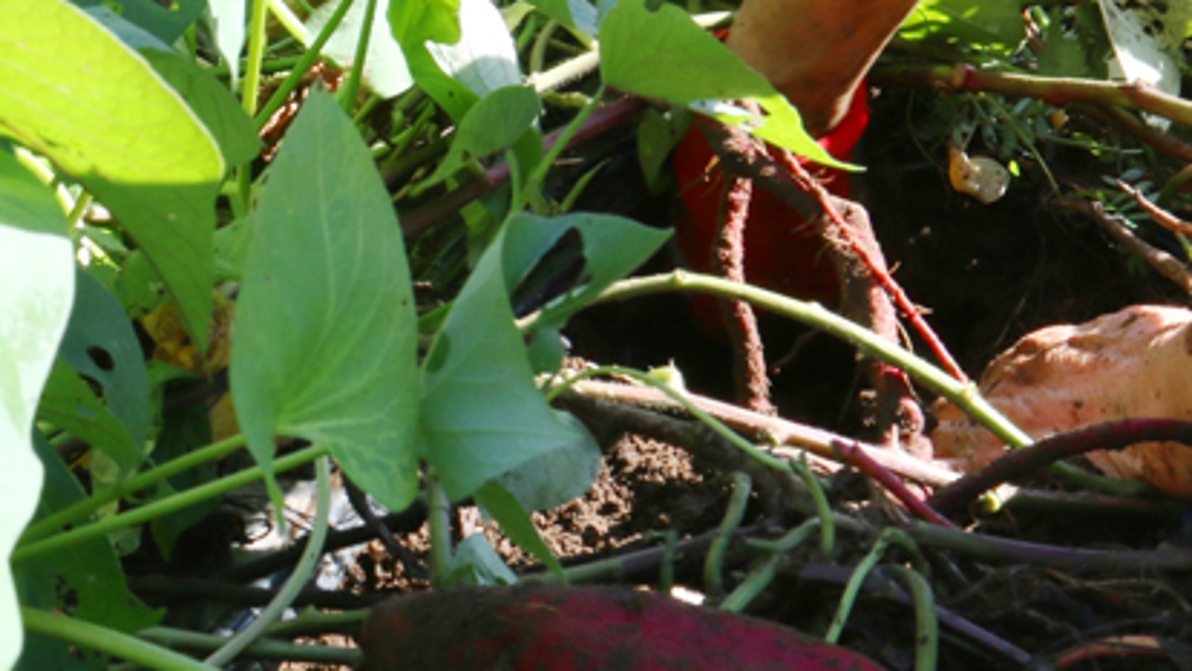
distance from camera to the green stem at pixel <833, 329> (inches): 36.6
